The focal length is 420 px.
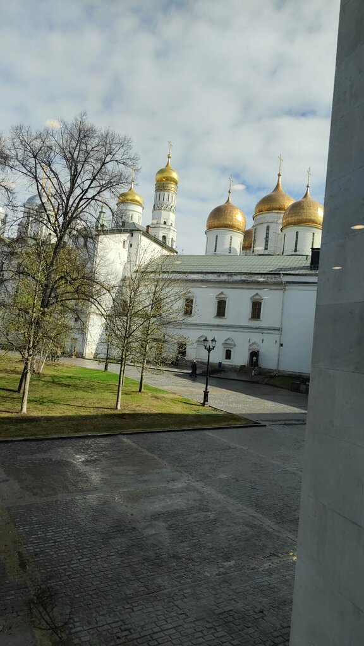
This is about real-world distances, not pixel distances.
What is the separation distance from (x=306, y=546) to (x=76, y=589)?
3571mm

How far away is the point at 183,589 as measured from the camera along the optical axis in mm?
6195

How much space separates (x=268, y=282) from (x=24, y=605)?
36.8m

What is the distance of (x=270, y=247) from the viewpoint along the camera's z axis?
172ft

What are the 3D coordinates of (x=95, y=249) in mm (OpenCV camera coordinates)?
(-3837, -3251, 18672)

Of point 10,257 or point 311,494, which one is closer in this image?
point 311,494

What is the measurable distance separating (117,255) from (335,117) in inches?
1654

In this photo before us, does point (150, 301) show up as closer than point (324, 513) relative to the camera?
No

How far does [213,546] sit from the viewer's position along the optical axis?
297 inches

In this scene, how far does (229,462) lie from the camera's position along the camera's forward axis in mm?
12664

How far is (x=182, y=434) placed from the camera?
51.9 ft

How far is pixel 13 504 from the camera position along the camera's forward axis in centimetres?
866

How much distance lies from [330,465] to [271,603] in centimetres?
320

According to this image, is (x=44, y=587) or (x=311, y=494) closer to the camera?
(x=311, y=494)

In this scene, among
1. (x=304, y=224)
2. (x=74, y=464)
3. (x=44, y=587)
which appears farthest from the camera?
(x=304, y=224)

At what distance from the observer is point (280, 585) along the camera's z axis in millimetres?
6516

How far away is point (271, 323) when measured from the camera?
39.7m

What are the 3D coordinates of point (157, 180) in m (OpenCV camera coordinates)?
(-3.55, -20.24, 60.06)

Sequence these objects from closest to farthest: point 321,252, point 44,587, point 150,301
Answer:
point 321,252
point 44,587
point 150,301

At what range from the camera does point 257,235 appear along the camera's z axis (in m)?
52.5

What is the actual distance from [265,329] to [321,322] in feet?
118

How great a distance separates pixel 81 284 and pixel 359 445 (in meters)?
15.7

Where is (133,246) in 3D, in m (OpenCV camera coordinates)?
(-5.45, -8.55, 47.06)
